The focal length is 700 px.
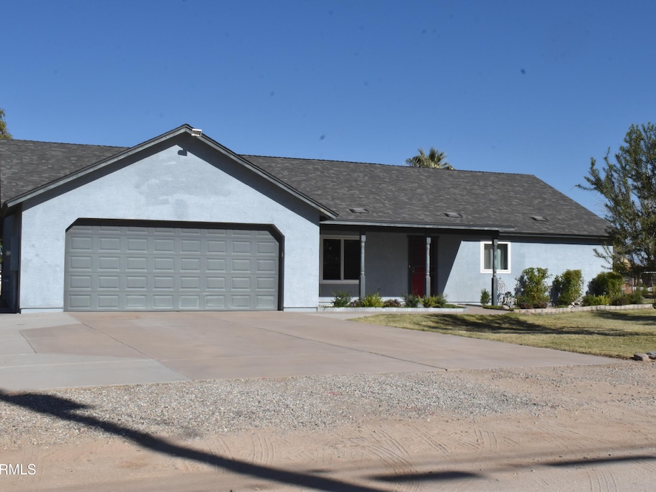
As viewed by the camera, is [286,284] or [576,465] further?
[286,284]

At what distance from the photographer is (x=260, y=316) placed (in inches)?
714

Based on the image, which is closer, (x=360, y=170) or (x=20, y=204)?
(x=20, y=204)

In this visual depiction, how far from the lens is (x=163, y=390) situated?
783 cm

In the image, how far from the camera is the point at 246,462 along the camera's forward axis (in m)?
5.40

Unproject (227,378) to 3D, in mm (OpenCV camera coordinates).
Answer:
(-1235, 1634, 8654)

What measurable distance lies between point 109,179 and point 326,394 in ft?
40.4

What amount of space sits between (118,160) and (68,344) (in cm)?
782

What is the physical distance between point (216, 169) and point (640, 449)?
14.9 m

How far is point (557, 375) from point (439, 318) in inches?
404

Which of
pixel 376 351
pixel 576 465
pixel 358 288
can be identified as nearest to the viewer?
pixel 576 465

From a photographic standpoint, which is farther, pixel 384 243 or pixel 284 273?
pixel 384 243

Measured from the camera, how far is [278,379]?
8643 millimetres

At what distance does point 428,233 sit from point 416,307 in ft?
9.45

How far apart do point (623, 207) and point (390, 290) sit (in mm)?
10208

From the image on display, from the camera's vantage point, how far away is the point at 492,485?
499 cm

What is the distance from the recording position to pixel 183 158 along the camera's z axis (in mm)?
18951

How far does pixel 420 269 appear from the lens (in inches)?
984

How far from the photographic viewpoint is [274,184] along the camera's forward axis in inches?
773

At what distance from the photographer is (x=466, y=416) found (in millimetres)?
7005

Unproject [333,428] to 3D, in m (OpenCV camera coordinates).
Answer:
(0.05, 1.67, 6.45)

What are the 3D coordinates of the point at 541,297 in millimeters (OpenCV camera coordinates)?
(7644, 1828, 25177)

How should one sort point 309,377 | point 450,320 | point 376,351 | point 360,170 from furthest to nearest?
point 360,170, point 450,320, point 376,351, point 309,377
